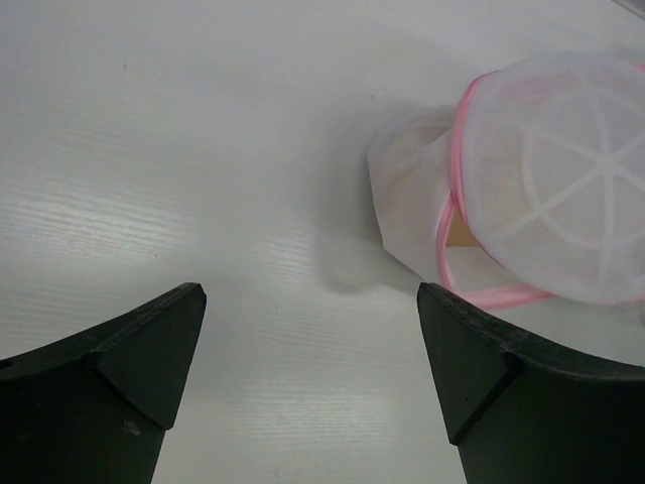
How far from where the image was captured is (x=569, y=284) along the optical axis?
0.214 meters

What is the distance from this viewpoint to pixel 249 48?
0.284 meters

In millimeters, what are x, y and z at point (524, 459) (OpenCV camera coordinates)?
(38, 41, 75)

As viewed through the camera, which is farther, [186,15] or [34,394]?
[186,15]

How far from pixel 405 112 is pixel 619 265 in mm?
194

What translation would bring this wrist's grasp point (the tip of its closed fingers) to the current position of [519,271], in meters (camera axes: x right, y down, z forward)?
(0.114, -0.003, 0.068)

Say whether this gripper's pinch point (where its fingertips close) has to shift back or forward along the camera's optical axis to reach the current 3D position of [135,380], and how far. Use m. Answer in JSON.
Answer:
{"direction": "back", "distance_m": 0.051}

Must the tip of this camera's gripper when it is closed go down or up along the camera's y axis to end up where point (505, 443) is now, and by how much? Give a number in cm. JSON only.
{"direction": "down", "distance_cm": 2.4}

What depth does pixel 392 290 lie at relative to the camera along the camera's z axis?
321 millimetres

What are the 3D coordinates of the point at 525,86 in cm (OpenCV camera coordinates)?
(10.9, -8.8, 21.2)

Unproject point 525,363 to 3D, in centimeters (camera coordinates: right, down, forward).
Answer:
(3.7, 2.2, 7.3)

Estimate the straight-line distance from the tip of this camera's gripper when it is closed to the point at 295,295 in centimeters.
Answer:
14.4

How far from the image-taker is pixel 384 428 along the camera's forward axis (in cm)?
31.4

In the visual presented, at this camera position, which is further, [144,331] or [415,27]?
[415,27]

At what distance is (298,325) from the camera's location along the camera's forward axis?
291 millimetres

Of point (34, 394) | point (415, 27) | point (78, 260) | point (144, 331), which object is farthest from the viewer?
point (415, 27)

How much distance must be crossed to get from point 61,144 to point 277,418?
23.1cm

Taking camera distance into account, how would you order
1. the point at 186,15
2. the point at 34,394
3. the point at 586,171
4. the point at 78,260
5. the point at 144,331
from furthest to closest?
the point at 186,15 → the point at 78,260 → the point at 586,171 → the point at 144,331 → the point at 34,394

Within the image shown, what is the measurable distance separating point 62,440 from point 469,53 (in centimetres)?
40.0

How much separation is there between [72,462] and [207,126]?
0.772 feet

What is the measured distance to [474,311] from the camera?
0.361 ft

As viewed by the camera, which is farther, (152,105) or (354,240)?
(354,240)

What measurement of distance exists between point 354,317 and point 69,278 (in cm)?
19.5

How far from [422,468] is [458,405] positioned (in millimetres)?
262

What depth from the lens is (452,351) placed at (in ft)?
0.371

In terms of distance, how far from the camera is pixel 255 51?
11.26 inches

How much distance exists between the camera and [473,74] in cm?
35.9
